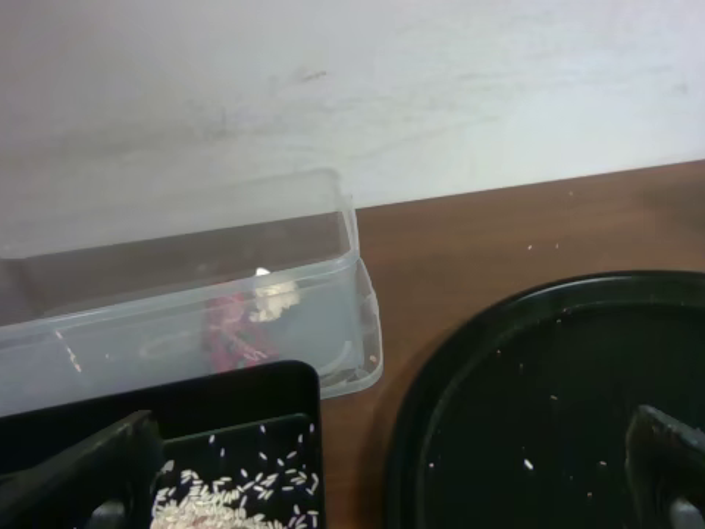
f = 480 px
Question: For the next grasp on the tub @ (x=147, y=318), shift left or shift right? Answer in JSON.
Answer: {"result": "left"}

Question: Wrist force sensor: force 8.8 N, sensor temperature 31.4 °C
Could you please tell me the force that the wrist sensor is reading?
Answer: The wrist sensor is reading a force of 8.8 N.

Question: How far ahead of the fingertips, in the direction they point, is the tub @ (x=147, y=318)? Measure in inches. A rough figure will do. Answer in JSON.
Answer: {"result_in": 7}

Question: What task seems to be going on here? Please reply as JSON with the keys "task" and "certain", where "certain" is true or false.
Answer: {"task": "handling or transferring rice-like grains between black trays", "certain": false}

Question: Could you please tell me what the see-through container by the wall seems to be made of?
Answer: Clear plastic

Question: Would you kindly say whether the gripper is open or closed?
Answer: Open

